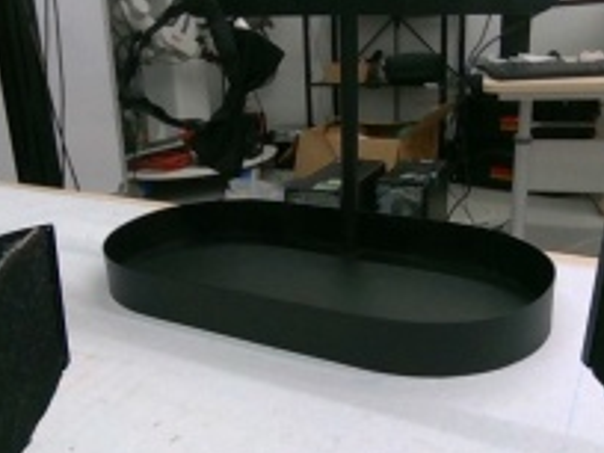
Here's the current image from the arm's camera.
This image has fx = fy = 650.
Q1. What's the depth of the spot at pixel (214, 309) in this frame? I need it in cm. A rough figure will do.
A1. It's about 36 cm away.

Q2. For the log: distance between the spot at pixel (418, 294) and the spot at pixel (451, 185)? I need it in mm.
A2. It's about 2599 mm.

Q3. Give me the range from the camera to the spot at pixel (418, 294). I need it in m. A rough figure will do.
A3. Estimated at 0.42 m.

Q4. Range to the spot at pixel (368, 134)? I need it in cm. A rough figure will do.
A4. That's 283 cm.

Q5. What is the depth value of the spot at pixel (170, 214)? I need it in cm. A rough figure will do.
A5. The camera is 50 cm from the spot at pixel (170, 214).

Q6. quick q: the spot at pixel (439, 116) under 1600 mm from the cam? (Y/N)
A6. N

